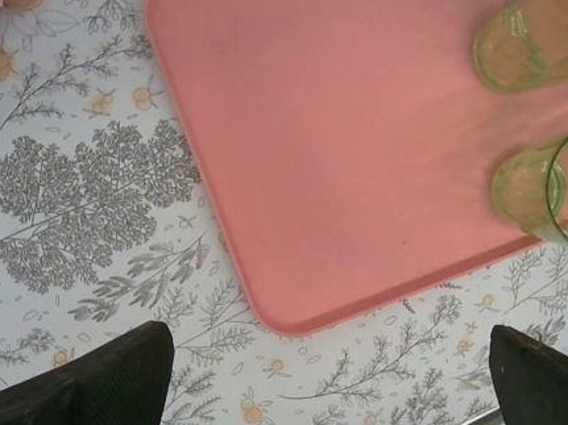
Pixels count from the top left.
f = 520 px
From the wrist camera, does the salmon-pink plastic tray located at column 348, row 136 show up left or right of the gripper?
right
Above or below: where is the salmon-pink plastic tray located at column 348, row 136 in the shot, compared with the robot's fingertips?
above
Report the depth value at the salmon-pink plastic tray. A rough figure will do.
382 mm
